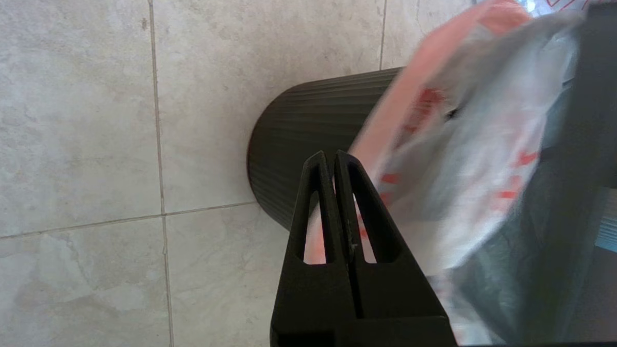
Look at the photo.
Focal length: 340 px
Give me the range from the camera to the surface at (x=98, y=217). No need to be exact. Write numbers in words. three hundred thirty-six millimetres
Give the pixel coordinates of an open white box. open white box not found
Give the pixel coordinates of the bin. (x=293, y=141)
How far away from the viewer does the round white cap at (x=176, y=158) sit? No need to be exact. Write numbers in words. no round white cap in this image
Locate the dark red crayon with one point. not visible
